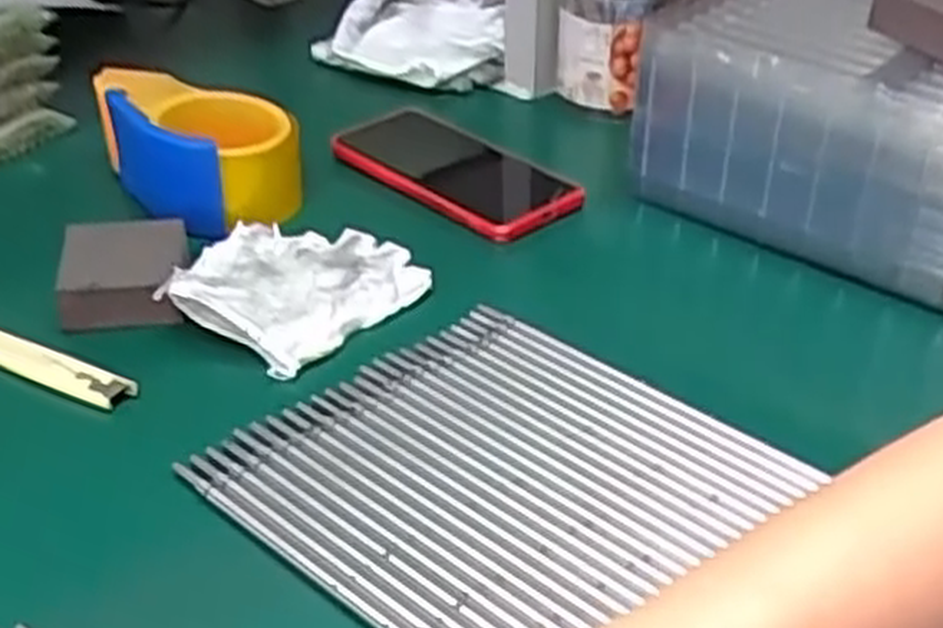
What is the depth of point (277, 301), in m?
0.569
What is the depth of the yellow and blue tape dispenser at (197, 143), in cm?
66.3
